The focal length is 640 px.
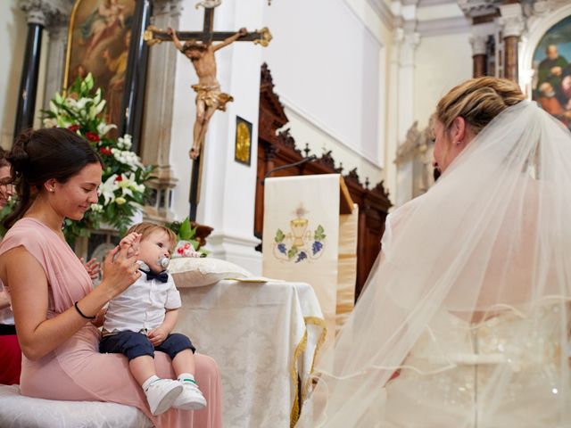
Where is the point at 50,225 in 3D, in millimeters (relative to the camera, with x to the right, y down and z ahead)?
(-732, 35, 1991)

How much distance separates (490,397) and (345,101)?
1004cm

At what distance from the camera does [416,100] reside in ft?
42.7

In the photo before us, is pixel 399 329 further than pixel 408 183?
No

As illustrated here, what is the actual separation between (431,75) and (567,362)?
1209 cm

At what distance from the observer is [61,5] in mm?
6816

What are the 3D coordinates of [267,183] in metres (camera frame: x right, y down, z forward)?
(-0.14, -0.24, 5.05)

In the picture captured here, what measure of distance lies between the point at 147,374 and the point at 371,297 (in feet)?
2.26

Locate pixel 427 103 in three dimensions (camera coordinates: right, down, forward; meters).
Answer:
(2.86, -2.21, 12.84)

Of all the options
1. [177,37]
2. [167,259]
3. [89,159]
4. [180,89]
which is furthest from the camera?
[180,89]

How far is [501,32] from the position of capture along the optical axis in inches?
451

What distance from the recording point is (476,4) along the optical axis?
11.8 meters

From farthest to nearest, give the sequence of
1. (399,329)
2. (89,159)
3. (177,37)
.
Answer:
(177,37)
(89,159)
(399,329)

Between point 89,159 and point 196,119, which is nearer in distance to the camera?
point 89,159

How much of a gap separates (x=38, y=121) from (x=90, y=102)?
2621 millimetres

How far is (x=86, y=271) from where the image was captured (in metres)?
2.02

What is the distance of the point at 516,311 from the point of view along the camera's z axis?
1.53m

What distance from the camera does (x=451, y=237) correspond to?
1666mm

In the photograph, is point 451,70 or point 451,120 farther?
point 451,70

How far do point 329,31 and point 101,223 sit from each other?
279 inches

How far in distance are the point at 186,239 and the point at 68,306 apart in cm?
219

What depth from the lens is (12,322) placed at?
2650 millimetres

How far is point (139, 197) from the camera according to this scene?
4312mm
